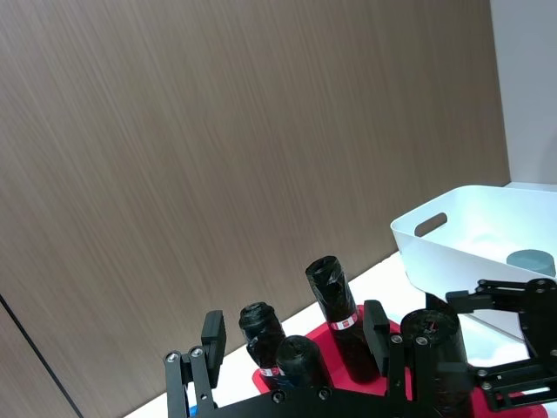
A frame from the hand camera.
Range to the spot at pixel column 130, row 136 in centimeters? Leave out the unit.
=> 46.7
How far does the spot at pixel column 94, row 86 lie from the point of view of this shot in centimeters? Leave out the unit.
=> 44.2
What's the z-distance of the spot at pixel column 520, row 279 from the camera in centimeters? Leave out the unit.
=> 37.1
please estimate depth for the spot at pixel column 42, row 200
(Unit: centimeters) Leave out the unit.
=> 43.1
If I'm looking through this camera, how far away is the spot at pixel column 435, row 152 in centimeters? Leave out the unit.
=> 71.5
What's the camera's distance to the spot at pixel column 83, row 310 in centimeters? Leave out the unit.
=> 46.5
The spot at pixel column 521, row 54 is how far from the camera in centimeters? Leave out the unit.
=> 70.5
